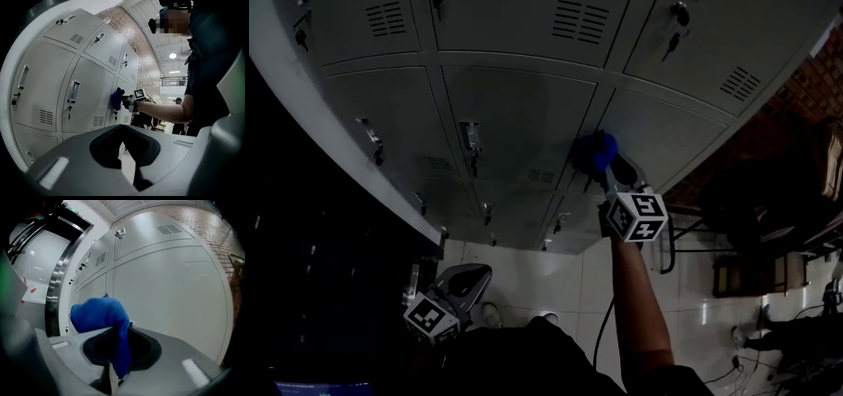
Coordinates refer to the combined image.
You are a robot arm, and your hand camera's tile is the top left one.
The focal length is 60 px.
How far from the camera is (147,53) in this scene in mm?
2274

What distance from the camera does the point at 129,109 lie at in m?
0.372

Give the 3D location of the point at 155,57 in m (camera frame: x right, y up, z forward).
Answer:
(2.466, 3.055, 3.523)

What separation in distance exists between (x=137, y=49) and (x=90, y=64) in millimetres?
2135

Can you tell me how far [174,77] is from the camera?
13.286 ft

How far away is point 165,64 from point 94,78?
5945mm

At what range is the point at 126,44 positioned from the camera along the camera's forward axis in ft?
1.644

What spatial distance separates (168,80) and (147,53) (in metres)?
3.838

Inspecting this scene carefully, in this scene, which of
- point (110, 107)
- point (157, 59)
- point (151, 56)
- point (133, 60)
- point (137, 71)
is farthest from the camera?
point (157, 59)

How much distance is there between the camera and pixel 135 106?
1.160 ft

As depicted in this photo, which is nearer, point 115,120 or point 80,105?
point 80,105

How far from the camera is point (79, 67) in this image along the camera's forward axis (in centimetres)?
24.0

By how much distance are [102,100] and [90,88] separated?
0.108 meters

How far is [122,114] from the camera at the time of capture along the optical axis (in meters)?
0.498

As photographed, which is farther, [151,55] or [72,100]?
[151,55]

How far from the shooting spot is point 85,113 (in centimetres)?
27.9

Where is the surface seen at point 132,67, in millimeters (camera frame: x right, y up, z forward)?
(105, 332, 587)
